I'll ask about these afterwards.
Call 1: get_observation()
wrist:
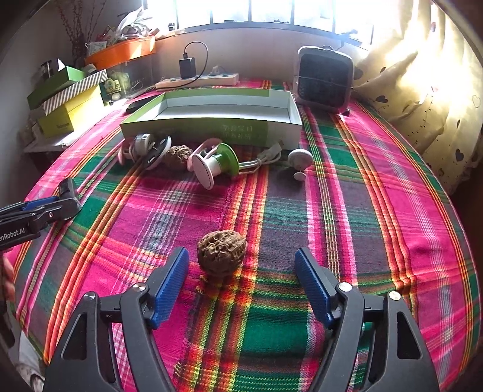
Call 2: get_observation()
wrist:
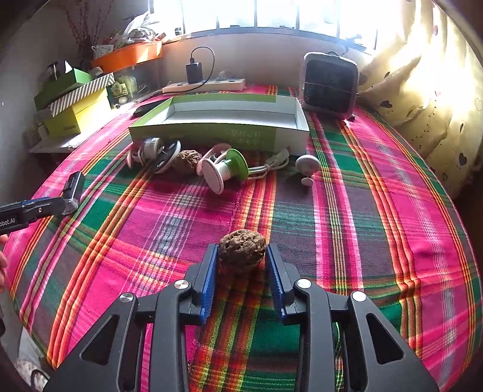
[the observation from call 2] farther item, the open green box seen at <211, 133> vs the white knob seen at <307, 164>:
the open green box
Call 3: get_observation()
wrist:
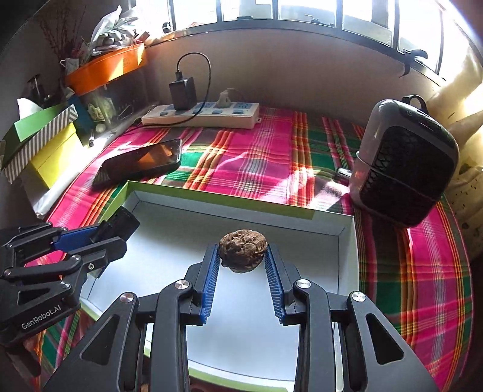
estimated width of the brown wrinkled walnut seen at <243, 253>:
30mm
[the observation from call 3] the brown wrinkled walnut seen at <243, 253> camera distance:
102mm
